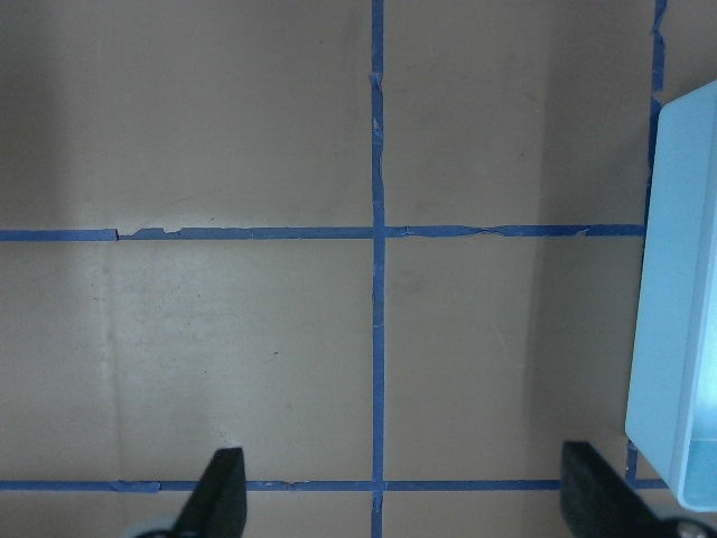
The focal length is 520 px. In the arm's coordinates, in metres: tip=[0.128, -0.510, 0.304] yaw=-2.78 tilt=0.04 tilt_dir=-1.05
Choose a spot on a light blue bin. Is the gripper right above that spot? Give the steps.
Light blue bin: at (670, 425)
Where the gripper would land: (377, 310)
Error right in the image ≈ 0.220 m
Error up in the image ≈ -0.082 m
Image right, in the arm's axes = (cos(yaw), sin(yaw)) = (cos(-2.78), sin(-2.78)) = (-0.935, -0.354)
Image up, in the arm's axes = (-sin(yaw), cos(yaw)) = (0.354, -0.935)
Move = error right * image right + error up * image up = 0.220 * (-0.935, -0.354) + (-0.082) * (0.354, -0.935) = (-0.235, -0.001) m
Target = tip + move = (0.128, -0.510) + (-0.235, -0.001) = (-0.107, -0.511) m
Distance to move = sqrt((-0.235)^2 + (-0.001)^2) = 0.235 m
Lined up (within 0.02 m)? 0.235 >= 0.02, so no
